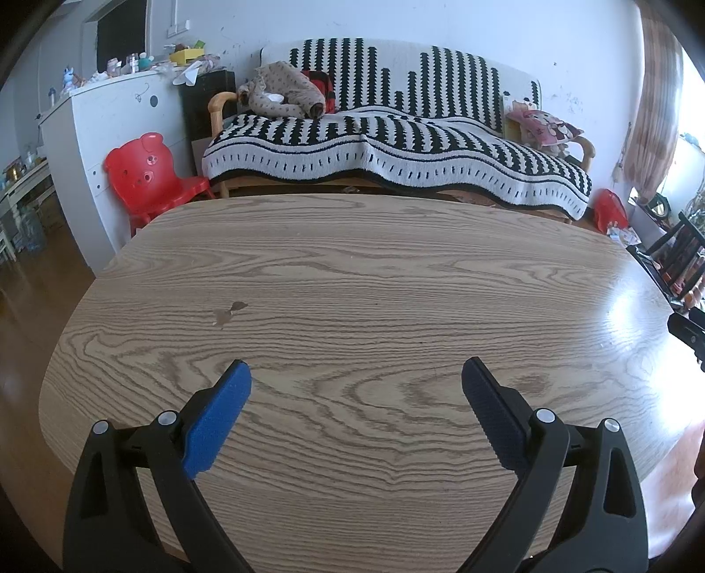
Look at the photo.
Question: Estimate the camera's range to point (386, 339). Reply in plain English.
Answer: The distance from the camera to point (386, 339) is 252 millimeters.

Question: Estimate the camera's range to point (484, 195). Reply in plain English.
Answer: The distance from the camera to point (484, 195) is 892 millimeters.

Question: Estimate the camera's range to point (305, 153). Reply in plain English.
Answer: The distance from the camera to point (305, 153) is 845 millimeters.

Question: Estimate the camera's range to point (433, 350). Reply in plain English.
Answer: The distance from the camera to point (433, 350) is 243 millimeters.

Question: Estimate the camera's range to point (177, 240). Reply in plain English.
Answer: The distance from the camera to point (177, 240) is 370 millimeters.

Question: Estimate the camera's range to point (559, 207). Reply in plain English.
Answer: The distance from the camera to point (559, 207) is 865 millimeters.

